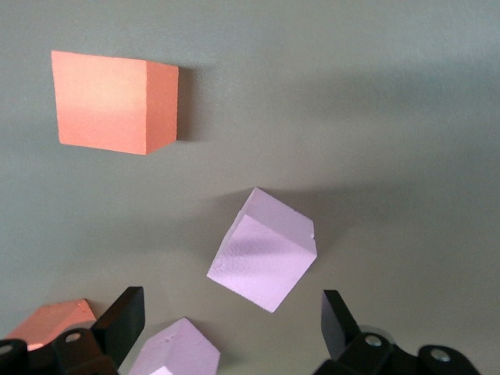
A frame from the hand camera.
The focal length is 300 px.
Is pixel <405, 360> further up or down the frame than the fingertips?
down

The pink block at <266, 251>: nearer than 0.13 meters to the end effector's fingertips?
yes

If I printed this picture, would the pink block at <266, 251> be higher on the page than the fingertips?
yes

